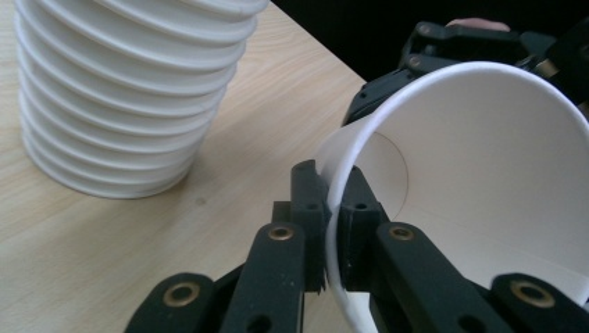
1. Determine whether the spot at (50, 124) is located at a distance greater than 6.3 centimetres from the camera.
Yes
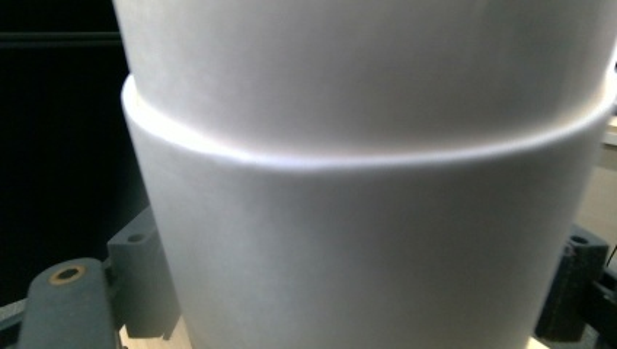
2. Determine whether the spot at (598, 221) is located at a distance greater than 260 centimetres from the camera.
No
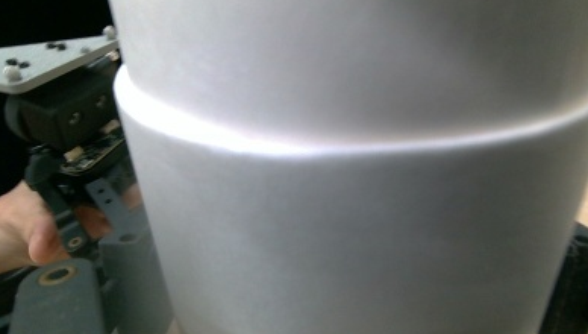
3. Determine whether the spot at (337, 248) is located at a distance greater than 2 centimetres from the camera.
Yes
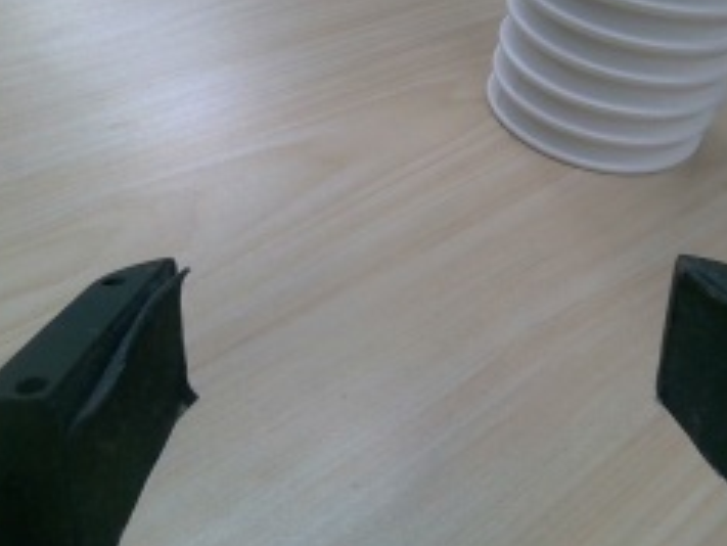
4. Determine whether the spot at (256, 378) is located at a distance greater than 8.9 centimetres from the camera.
Yes
